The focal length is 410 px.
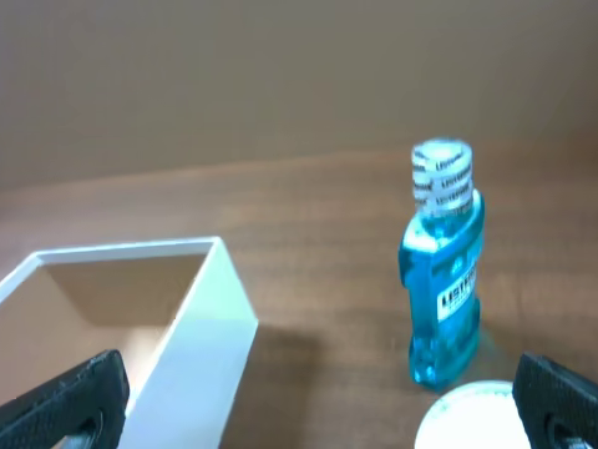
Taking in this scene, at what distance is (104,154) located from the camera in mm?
739

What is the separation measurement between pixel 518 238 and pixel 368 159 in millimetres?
263

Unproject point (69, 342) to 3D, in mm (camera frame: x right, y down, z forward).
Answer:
(-215, 111, 397)

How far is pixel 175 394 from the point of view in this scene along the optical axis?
0.246 m

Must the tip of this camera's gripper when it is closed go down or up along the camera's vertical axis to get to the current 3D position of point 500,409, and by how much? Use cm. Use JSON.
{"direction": "down", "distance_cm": 5.3}

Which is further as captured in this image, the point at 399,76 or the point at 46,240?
the point at 46,240

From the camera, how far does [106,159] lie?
2.445 feet

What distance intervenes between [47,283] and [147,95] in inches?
14.58

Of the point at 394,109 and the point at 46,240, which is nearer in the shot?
the point at 394,109

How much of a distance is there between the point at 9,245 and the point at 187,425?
21.03 inches

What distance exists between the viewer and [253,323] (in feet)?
1.219

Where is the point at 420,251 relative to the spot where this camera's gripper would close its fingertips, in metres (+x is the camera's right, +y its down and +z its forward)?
(0.059, -0.020, 0.120)

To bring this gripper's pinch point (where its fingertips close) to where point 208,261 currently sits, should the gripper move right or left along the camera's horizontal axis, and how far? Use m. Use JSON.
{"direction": "left", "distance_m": 0.073}

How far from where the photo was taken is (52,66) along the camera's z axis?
65.3cm

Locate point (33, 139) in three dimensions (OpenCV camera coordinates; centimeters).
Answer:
(-47.1, -15.2, 75.3)

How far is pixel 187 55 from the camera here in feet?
1.950

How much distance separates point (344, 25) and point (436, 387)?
44.7 cm

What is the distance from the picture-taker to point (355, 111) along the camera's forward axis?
0.589m

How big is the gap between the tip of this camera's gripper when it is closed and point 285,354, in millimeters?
261

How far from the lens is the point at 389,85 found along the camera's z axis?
554 millimetres

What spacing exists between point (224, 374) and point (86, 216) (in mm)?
458

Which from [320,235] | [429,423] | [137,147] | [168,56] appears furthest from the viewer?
[137,147]

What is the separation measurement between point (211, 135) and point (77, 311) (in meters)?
0.354

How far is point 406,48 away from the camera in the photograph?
1.705ft

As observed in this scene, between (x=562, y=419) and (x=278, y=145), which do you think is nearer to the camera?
(x=562, y=419)

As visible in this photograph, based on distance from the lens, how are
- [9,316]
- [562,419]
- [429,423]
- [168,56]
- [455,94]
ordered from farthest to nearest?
[168,56]
[455,94]
[9,316]
[429,423]
[562,419]

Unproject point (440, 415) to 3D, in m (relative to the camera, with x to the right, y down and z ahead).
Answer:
(0.069, 0.093, 0.190)
